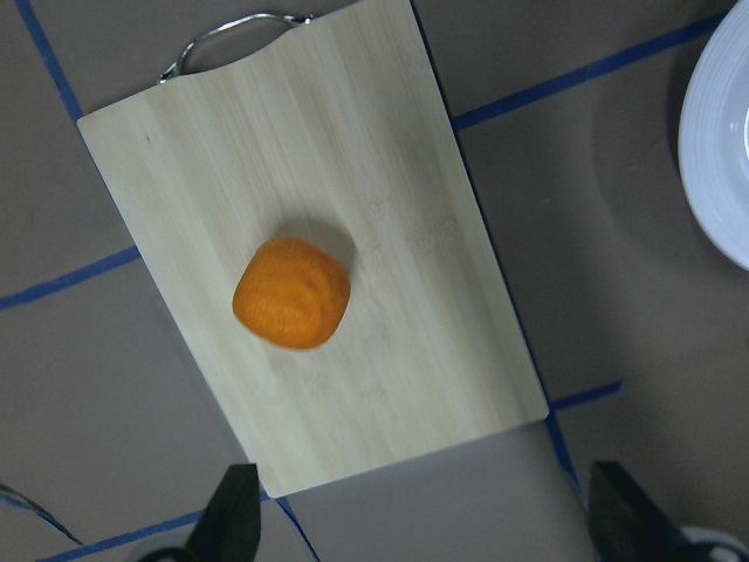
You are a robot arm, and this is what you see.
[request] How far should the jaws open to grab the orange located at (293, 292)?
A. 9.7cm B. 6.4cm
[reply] B
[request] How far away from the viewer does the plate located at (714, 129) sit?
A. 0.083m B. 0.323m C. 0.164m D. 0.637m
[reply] B
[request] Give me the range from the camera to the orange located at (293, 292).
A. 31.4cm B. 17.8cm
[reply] A
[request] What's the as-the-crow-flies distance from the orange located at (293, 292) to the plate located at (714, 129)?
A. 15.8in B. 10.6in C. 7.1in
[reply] B
